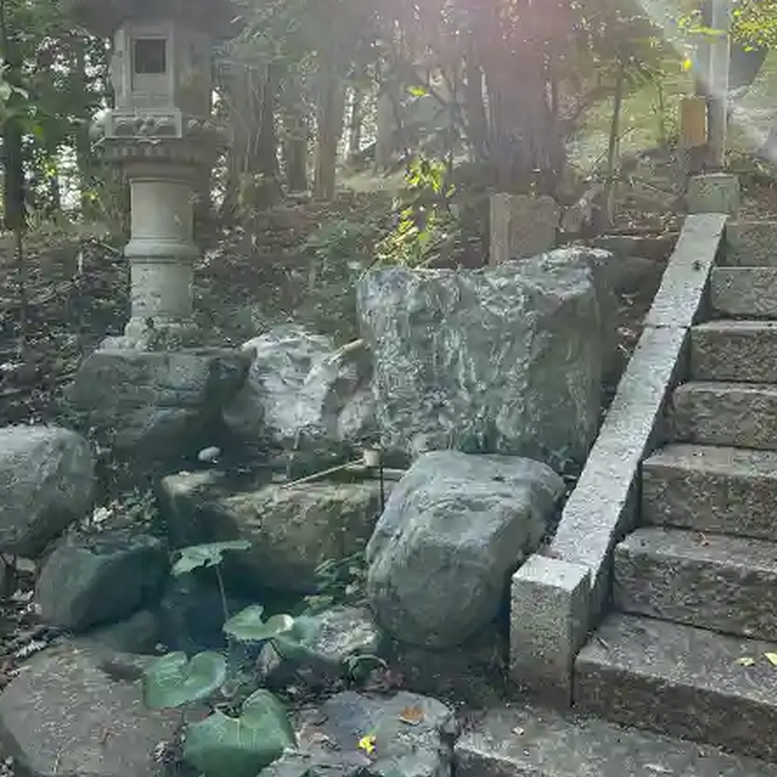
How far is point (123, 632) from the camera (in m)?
3.506
